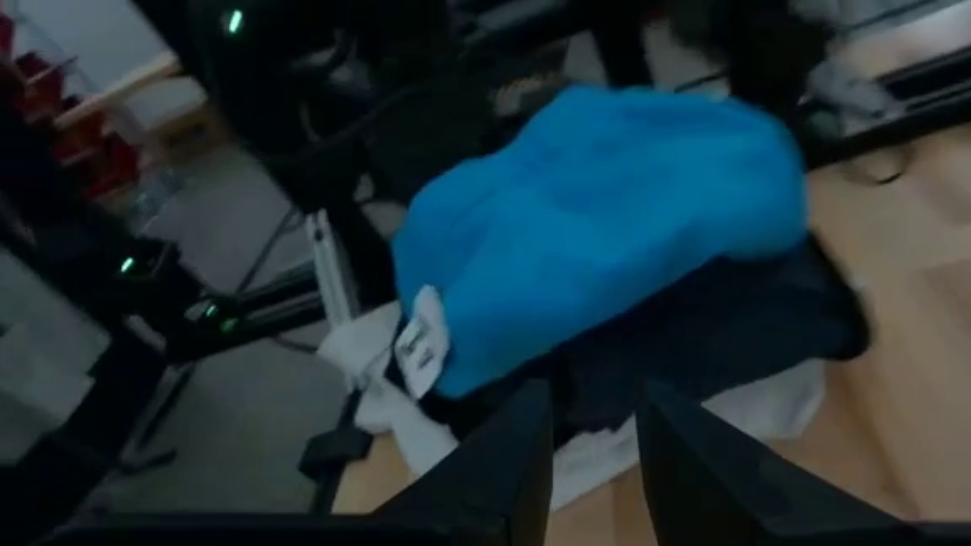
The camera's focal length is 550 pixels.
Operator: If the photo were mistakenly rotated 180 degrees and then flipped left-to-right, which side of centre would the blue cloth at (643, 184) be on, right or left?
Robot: Right
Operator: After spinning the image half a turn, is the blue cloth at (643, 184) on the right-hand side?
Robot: No
